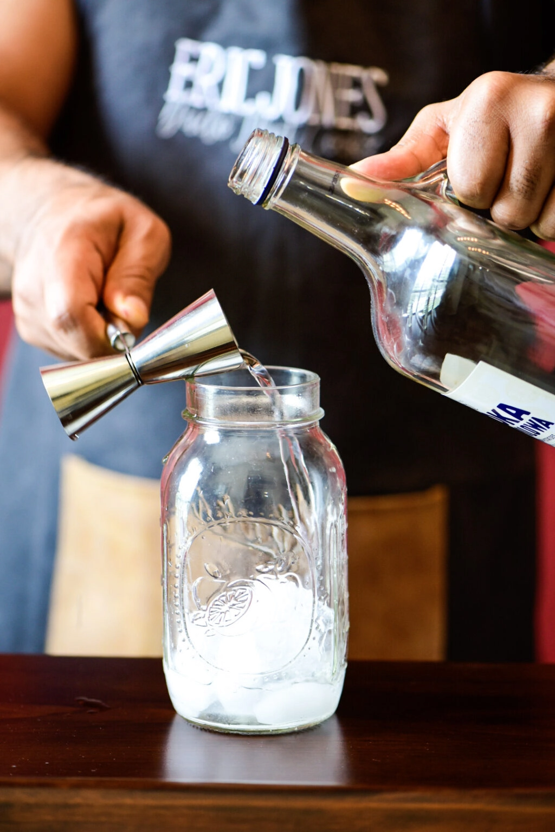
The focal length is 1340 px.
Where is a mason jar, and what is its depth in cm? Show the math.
Position in the image: (254, 557)
Edge pixels: (246, 372), (256, 731)
Size in the image = sqrt((256 - 246)^2 + (731 - 372)^2) = 359 px
Actual size: about 17.0 cm
Depth = focal length * actual size / size in the image = 1340 * 17.0 / 359 = 63.5 cm
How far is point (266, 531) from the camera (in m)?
0.634
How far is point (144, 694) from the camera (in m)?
0.669
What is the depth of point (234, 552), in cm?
63.7
